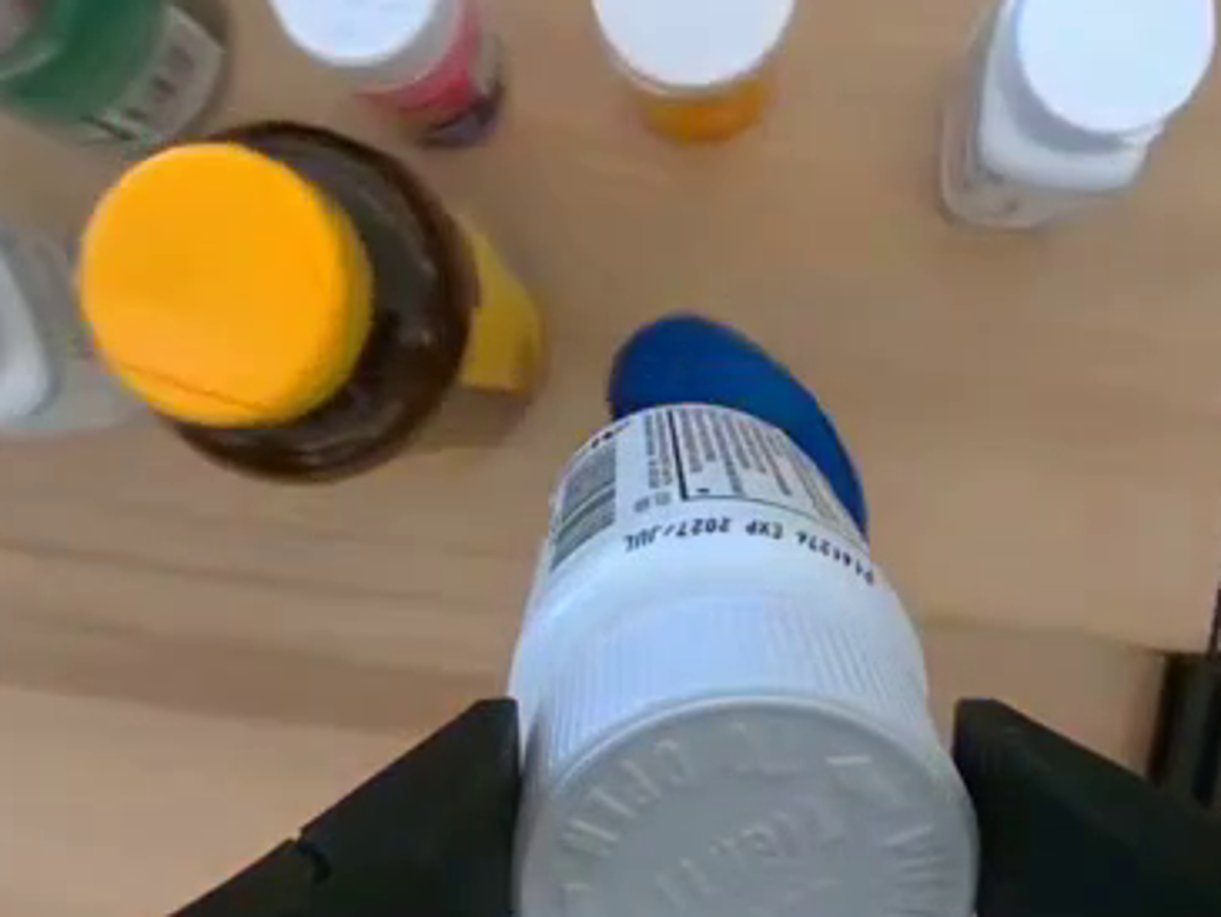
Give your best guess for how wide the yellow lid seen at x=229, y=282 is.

49 mm

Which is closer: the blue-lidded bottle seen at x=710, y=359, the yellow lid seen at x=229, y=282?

the yellow lid

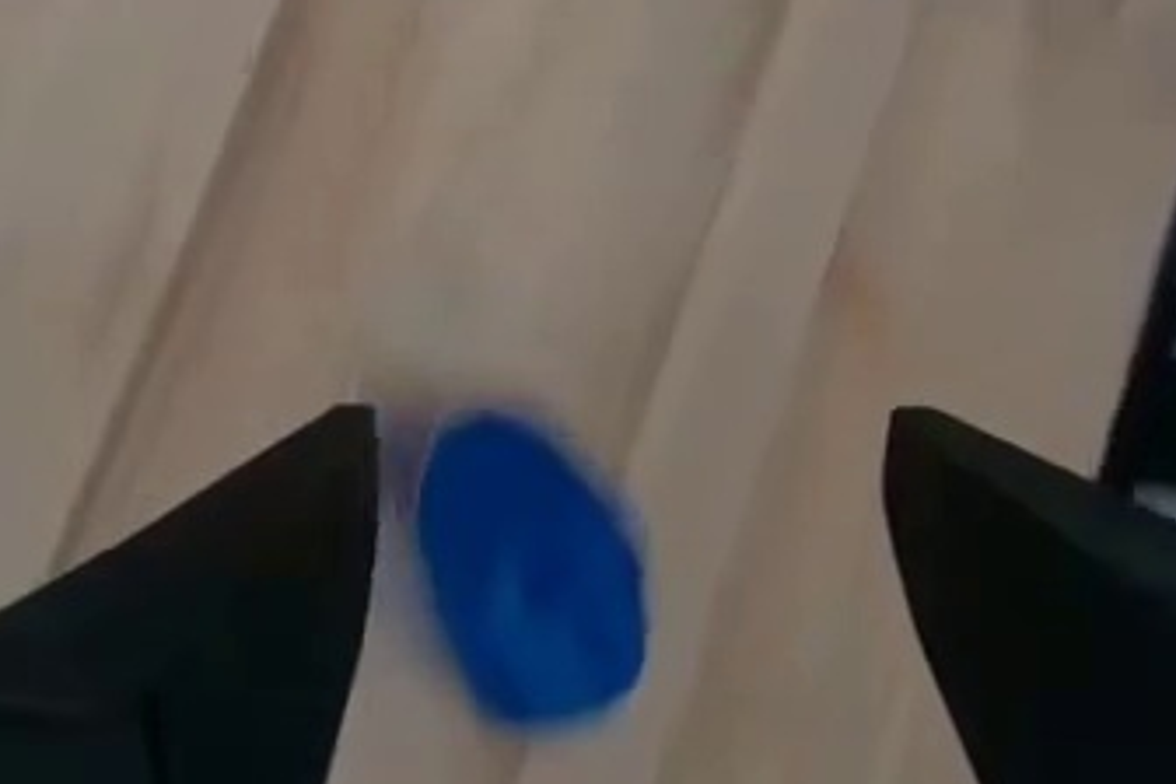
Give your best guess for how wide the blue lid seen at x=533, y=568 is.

40 mm

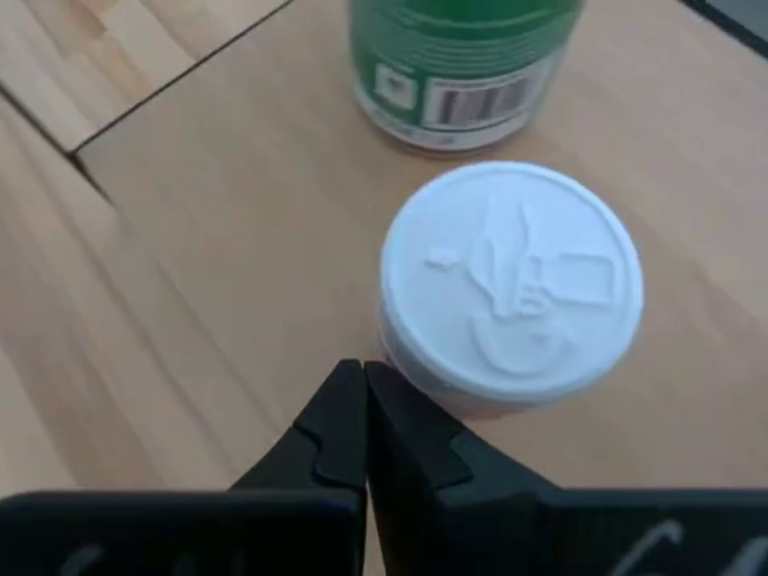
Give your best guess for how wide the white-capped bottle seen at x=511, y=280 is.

46 mm

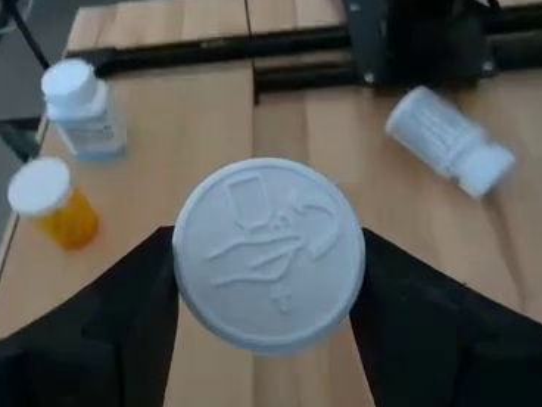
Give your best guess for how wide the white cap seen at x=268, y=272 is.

36 mm

